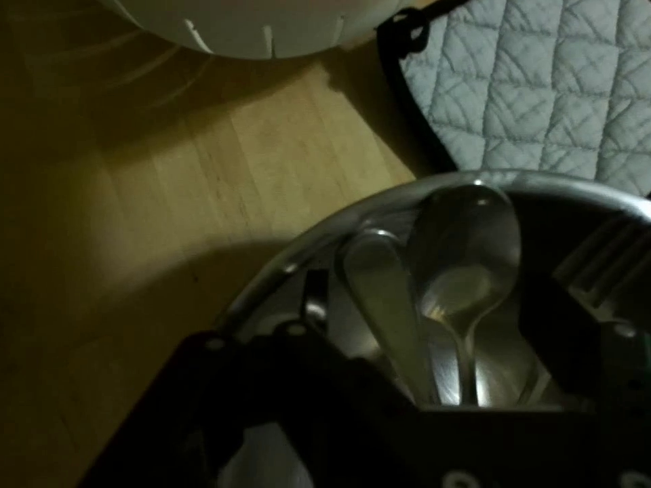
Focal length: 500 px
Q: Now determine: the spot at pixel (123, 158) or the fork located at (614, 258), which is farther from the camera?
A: The spot at pixel (123, 158), I'd say.
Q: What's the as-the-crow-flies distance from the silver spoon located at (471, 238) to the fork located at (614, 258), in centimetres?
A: About 5.3 centimetres.
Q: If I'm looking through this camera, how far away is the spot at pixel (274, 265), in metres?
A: Depth: 0.154 metres.
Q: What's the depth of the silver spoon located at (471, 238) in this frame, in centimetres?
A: About 15.8 centimetres from the camera.
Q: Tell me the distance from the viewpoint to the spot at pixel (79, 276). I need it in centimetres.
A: It's about 25.8 centimetres away.
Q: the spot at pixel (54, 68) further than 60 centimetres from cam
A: no
